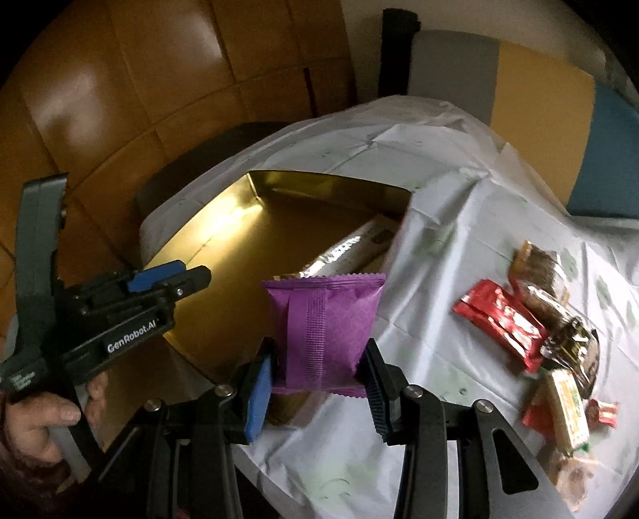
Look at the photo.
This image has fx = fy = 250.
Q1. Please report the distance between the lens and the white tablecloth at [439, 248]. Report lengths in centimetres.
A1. 26.4 cm

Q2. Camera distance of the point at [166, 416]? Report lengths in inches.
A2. 2.5 in

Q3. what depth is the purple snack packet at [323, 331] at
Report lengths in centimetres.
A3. 9.9 cm

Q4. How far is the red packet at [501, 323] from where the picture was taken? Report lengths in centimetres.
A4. 18.8 cm

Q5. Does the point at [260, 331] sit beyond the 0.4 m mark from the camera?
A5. nope

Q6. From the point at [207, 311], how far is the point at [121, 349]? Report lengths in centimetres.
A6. 18.9 cm

